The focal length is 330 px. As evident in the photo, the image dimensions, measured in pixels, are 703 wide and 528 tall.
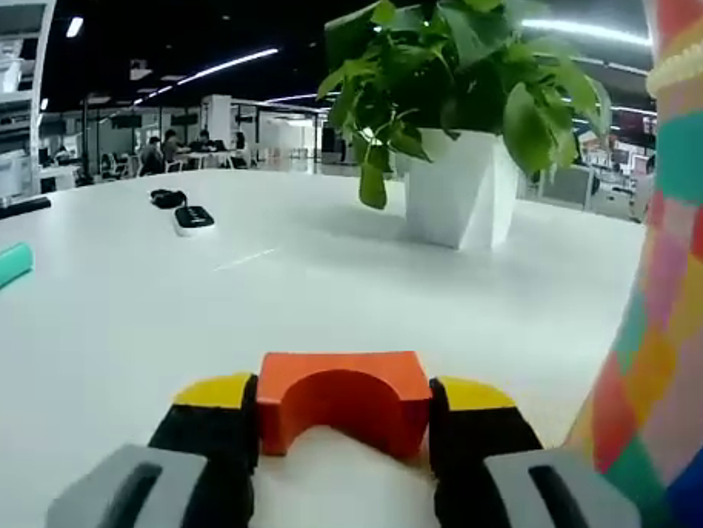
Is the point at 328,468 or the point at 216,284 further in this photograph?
the point at 216,284

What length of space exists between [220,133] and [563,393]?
6.036 metres

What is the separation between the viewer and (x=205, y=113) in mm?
4907

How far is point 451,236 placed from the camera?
35.2 centimetres

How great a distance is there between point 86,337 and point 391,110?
0.326 metres

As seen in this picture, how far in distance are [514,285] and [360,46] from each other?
264mm

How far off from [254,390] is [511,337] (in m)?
0.157

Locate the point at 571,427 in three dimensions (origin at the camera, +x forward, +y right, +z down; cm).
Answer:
(10.8, 10.0, 7.6)

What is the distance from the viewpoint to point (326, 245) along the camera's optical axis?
0.343m

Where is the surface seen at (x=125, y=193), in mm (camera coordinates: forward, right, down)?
(678, -588, -173)

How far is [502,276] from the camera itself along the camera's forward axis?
0.277 m

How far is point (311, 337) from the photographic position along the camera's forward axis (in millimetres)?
182

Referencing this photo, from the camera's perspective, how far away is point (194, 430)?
0.069 m

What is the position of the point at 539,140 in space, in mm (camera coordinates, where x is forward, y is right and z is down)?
(219, 156, -96)

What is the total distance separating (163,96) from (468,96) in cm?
639.2

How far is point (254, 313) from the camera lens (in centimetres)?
20.2

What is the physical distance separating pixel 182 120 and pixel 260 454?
20.664 feet

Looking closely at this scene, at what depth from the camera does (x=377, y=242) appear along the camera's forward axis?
36.0 centimetres

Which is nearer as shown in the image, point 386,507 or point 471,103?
point 386,507

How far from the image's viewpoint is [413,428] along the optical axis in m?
0.100

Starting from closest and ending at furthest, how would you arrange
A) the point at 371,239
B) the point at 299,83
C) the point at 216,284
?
1. the point at 216,284
2. the point at 371,239
3. the point at 299,83

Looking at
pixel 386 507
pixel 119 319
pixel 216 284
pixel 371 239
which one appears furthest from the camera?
pixel 371 239
